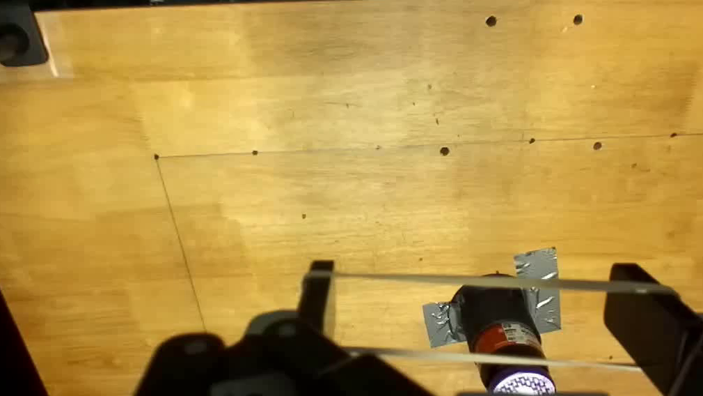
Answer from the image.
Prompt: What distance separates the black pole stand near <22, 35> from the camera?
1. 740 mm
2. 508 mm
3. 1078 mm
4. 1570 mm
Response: 2

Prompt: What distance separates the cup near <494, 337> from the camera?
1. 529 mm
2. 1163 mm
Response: 1

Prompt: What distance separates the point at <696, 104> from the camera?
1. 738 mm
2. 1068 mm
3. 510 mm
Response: 3

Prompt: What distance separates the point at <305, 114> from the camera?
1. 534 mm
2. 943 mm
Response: 1

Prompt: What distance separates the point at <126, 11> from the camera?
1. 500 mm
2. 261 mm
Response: 1

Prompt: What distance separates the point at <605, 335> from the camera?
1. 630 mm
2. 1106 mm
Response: 1

